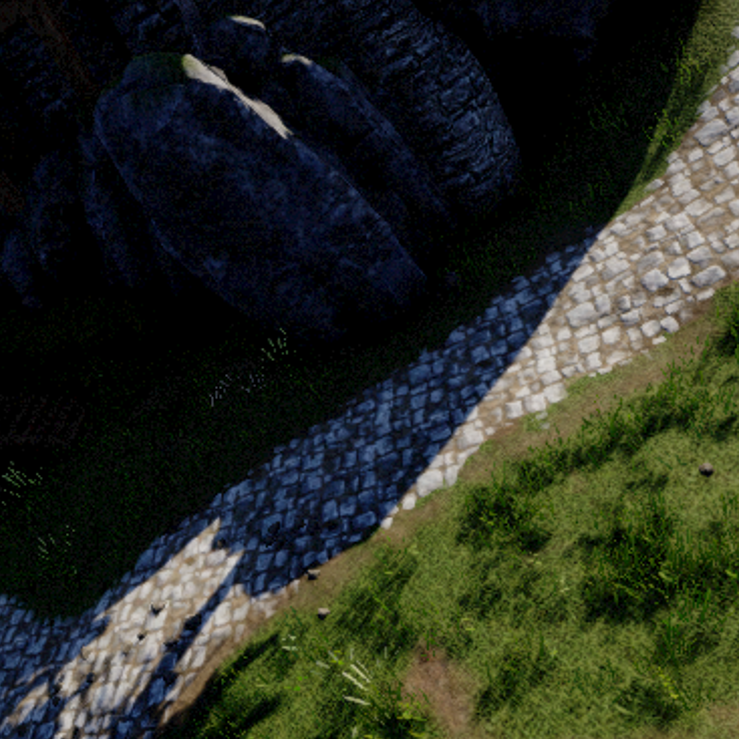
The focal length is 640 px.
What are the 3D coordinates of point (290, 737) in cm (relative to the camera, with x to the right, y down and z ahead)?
(-97, 466, 748)

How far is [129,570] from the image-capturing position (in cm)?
1117

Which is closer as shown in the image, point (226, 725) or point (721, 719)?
point (721, 719)

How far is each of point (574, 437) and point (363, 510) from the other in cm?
322

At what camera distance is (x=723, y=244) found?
11076 millimetres

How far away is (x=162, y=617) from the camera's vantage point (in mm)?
9934

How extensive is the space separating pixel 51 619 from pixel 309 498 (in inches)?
219

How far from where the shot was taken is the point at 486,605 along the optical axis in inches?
317

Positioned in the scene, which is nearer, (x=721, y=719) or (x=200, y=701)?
(x=721, y=719)

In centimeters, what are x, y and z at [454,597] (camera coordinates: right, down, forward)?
(107, 299, 831)

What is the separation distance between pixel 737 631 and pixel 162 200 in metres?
11.7

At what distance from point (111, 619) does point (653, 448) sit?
8.91m

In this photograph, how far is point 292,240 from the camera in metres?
12.8

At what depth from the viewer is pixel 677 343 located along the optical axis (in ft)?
34.0

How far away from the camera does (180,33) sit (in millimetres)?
14731

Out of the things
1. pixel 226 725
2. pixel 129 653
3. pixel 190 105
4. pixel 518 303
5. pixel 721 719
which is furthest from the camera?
pixel 518 303

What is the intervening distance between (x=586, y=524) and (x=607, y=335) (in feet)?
12.0

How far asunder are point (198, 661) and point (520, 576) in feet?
15.9

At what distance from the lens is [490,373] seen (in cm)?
1152

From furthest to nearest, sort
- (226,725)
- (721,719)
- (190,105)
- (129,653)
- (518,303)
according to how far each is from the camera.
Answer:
(518,303) > (190,105) > (129,653) > (226,725) > (721,719)

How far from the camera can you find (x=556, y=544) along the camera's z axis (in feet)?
27.6

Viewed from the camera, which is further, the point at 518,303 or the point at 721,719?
the point at 518,303

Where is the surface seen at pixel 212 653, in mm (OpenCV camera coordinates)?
(-2361, 4288, 8961)
